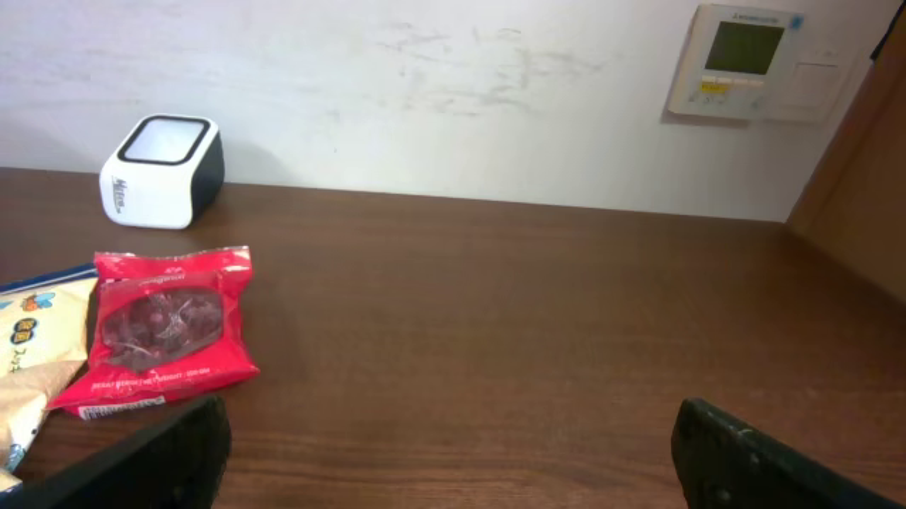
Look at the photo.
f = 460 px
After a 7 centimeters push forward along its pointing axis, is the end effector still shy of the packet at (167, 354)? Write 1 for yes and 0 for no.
1
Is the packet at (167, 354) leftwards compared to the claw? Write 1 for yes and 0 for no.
1
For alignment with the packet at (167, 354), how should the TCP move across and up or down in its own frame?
left: 18.1 centimeters, then down: 10.9 centimeters
